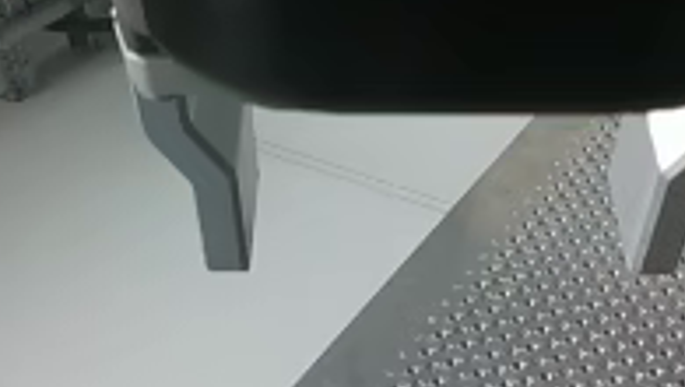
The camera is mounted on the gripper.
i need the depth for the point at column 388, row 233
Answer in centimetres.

191.8 cm

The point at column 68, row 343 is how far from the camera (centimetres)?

175.3 cm

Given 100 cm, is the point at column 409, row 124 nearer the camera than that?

No

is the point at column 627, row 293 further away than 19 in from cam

Yes

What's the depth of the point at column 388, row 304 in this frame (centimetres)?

77.4 cm

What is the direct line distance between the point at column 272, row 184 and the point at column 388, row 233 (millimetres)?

275 mm

